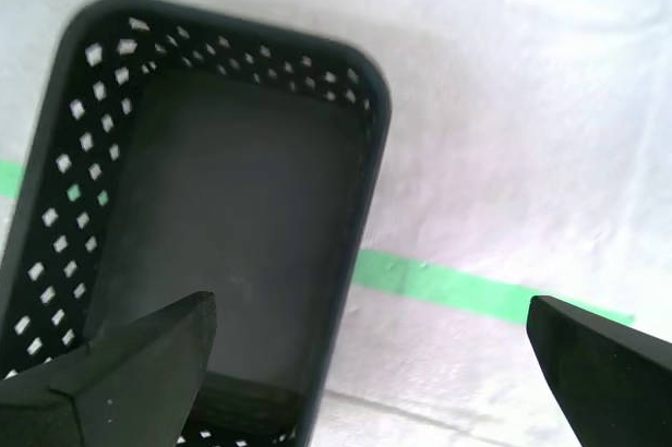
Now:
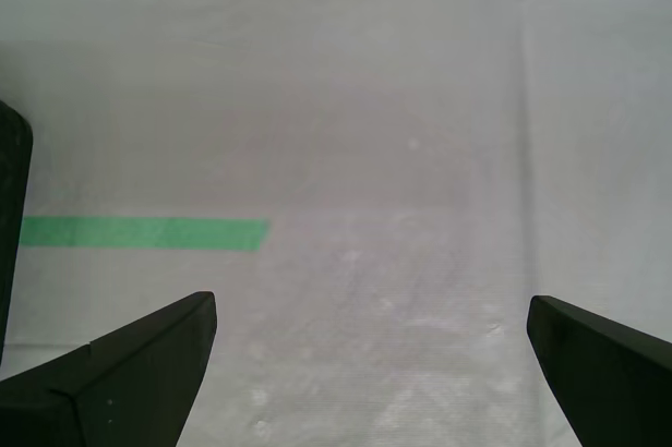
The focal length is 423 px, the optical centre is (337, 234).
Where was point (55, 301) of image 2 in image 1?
[371, 353]
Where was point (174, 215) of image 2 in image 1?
[523, 284]
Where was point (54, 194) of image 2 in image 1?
[386, 226]
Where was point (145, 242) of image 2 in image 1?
[485, 309]
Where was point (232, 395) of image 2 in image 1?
out of view
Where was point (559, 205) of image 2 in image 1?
out of view
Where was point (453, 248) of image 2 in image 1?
out of view
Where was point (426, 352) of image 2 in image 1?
out of view
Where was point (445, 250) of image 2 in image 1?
out of view
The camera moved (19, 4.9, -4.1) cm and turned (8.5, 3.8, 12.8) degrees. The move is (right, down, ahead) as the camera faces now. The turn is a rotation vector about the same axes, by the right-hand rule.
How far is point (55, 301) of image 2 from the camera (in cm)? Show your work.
Match in image 1: (371, 353)
Lens distortion: small
Corrected for the turn = (371, 353) rotated by (-8.5, -3.8, -12.8) degrees = (378, 415)
Shift in x = 378 - 55 = 323 px
Pixels from centre = 378 - 337 = 41 px
Depth = (focal length · move right - pixels from centre · move ahead) / shift = (423 · 19 - 41 · (-4.1)) / 323 = (8037 - (-168.1)) / 323 = 8205.1 / 323 = 25.4 cm
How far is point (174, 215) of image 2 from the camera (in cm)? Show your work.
Match in image 1: (523, 284)
Lens distortion: small
Corrected for the turn = (523, 284) rotated by (-8.5, -3.8, -12.8) degrees = (507, 307)
Shift in x = 507 - 174 = 333 px
Pixels from centre = 507 - 337 = 170 px
Depth = (focal length · move right - pixels from centre · move ahead) / shift = (423 · 19 - 170 · (-4.1)) / 333 = (8037 - (-697)) / 333 = 8734 / 333 = 26.2 cm
